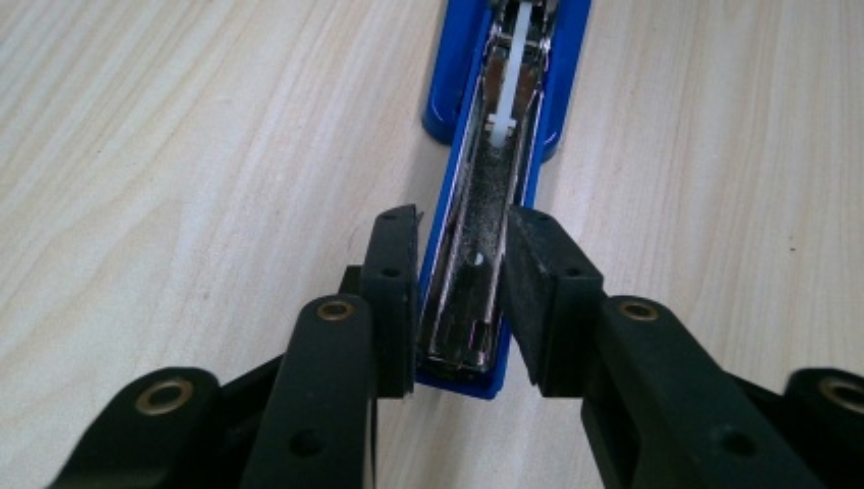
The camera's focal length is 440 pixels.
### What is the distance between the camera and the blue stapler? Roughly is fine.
Depth: 13 cm.

